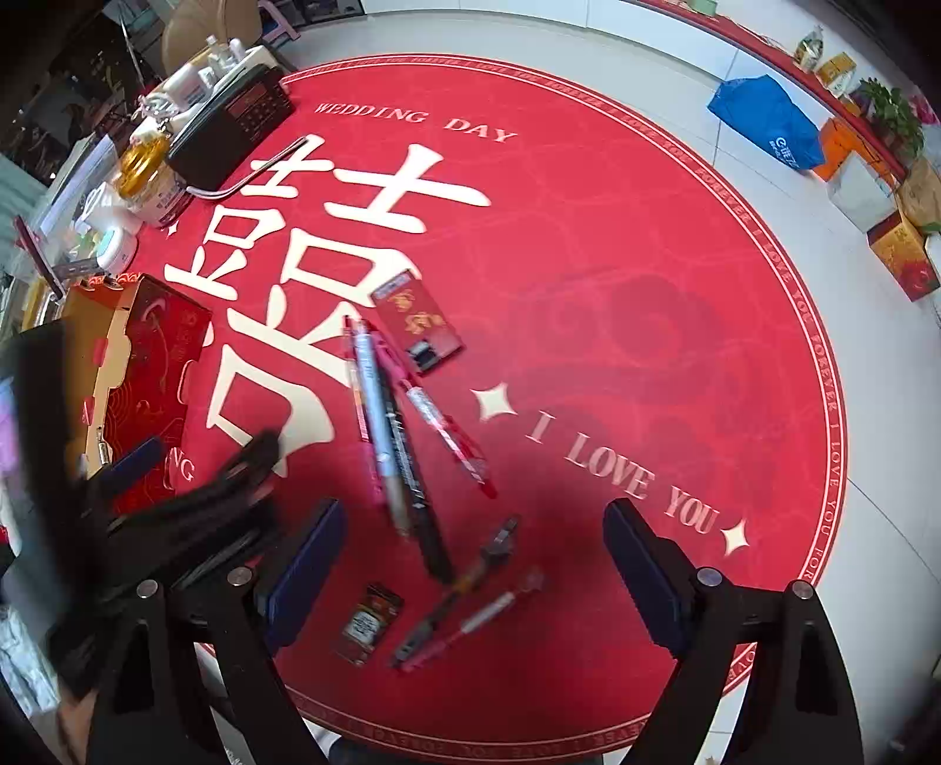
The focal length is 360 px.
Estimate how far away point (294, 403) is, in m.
0.235
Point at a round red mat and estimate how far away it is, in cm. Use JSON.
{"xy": [617, 283], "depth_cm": 22.5}
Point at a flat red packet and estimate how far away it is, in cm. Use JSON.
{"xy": [417, 320], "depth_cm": 22.3}
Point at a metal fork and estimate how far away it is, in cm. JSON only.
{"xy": [253, 174], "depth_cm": 27.7}
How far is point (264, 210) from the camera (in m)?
0.271
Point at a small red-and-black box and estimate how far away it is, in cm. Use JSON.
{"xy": [370, 624], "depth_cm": 19.7}
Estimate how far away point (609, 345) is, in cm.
22.0
